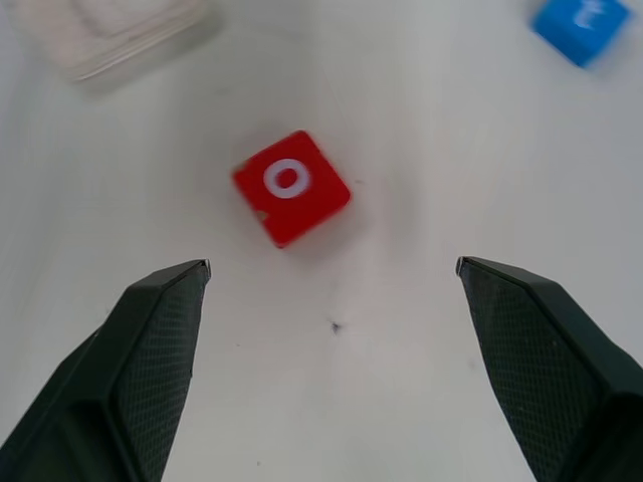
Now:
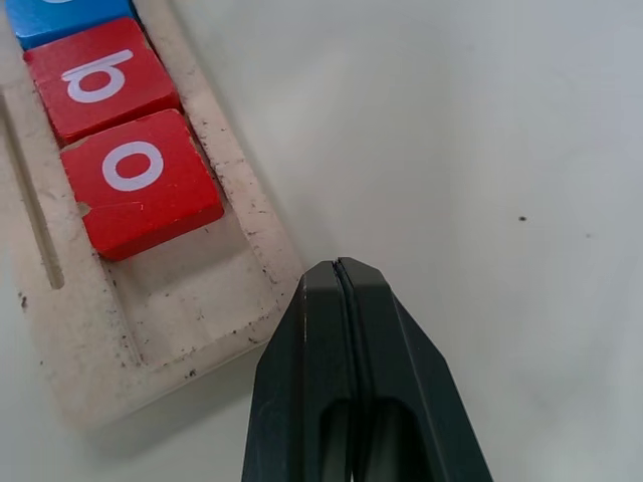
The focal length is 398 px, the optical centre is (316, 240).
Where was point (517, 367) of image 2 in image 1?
[392, 52]
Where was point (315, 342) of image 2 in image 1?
on the gripper
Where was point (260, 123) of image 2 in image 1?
out of view
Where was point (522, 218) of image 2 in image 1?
out of view
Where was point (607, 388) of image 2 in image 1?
[442, 50]
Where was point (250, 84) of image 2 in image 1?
out of view
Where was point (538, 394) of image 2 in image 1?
[406, 62]
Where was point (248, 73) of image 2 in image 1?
out of view
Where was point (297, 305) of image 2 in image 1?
on the gripper
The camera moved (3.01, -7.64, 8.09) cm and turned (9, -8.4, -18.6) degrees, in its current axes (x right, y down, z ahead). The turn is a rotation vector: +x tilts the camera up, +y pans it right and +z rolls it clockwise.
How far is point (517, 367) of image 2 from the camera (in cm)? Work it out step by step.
In image 1: (392, 52)
Lens distortion: small
Corrected for the turn = (392, 52) rotated by (-9, 8.4, 18.6) degrees = (495, 158)
Shift in y = 158 - 367 = -209 px
Pixels from centre = 158 - 240 = -82 px
Depth = (focal length * move down - pixels from centre * move ahead) / shift = (398 * (-7.64) - (-82) * 8.09) / (-209) = (-3040.72 - (-663.38)) / (-209) = -2377.34 / (-209) = 11.4 cm
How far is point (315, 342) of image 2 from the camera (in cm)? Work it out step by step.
In image 1: it moves with the camera, so can't triangulate
Depth by eye ~ 6.5 cm
